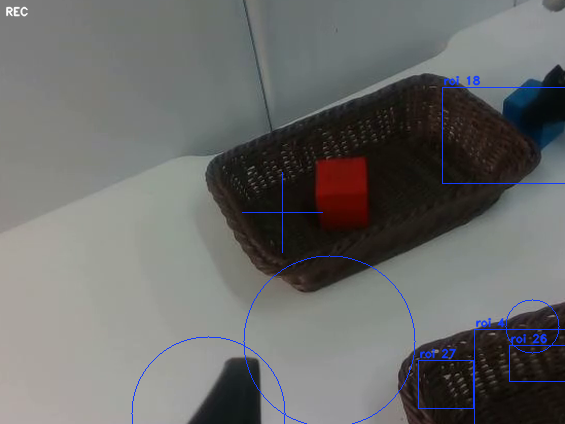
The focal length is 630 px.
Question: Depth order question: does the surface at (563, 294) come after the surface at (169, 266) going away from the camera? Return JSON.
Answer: {"answer": false}

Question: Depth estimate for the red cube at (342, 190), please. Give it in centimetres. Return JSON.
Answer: {"answer_cm": 59.8}

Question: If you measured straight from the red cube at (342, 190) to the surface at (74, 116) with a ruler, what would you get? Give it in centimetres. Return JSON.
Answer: {"answer_cm": 31.3}

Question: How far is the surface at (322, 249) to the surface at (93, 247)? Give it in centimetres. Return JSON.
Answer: {"answer_cm": 28.8}

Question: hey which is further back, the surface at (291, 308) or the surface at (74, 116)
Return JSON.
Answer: {"answer": "surface at (74, 116)"}

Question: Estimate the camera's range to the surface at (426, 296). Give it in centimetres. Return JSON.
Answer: {"answer_cm": 57.9}

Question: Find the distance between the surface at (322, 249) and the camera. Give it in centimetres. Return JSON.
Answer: {"answer_cm": 54.7}

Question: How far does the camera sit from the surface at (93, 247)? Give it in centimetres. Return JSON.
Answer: {"answer_cm": 69.8}

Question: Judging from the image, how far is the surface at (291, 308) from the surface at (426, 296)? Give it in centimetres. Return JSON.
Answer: {"answer_cm": 12.5}

